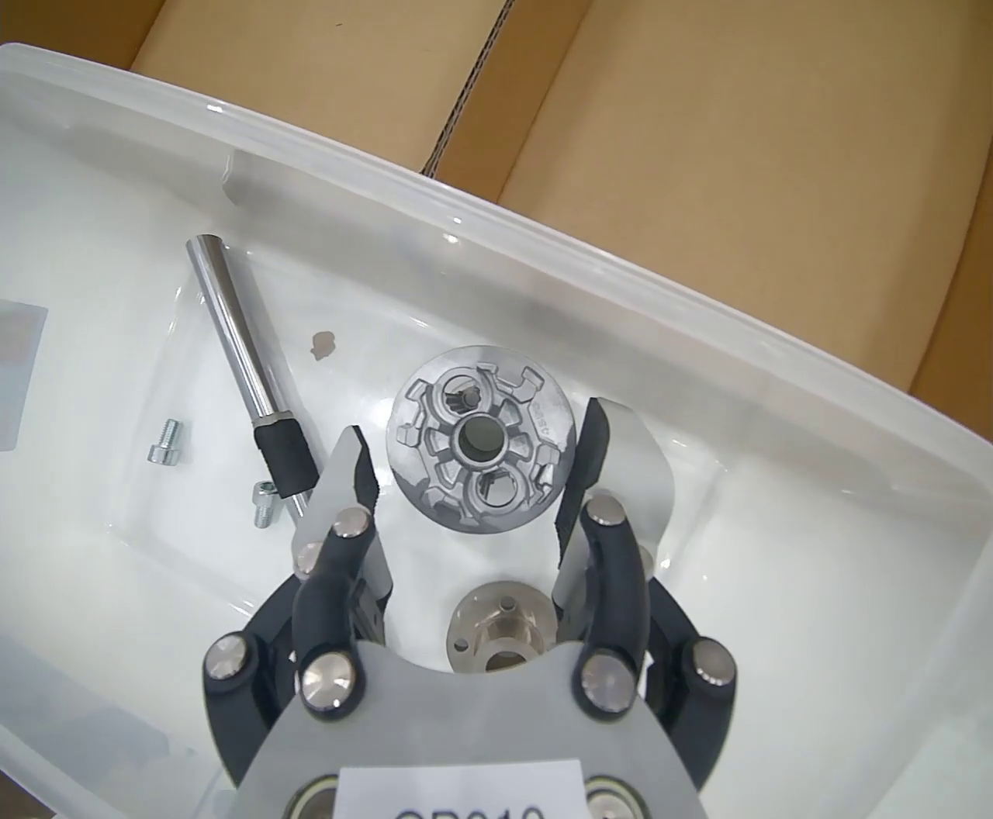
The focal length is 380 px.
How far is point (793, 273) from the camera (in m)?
0.17
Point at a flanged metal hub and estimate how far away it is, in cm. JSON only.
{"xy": [503, 619], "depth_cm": 16.7}
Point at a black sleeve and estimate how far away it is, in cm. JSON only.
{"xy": [285, 456], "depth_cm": 16.4}
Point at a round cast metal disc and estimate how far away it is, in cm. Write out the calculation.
Pixel: (435, 483)
Opposite edges: (450, 528), (511, 352)
Apparent size = sqrt((511 - 450)^2 + (528 - 352)^2) = 186 px
True size ≈ 5.4 cm
Distance = focal length * true size / apparent size = 380 * 5.4 / 186 = 11.0 cm
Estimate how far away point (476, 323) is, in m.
0.17
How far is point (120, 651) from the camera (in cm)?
19.2
